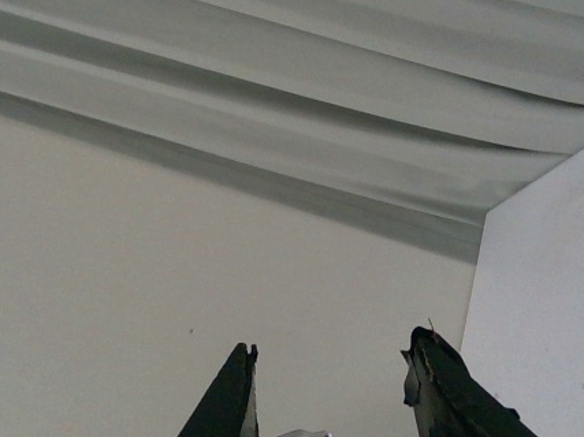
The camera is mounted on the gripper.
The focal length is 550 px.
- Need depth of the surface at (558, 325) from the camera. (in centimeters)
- Approximately 62 centimeters.
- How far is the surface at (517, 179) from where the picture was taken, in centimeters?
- Roughly 75 centimeters.
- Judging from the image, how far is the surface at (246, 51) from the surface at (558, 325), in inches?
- They're about 18 inches apart.
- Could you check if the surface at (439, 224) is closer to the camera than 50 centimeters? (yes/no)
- No.
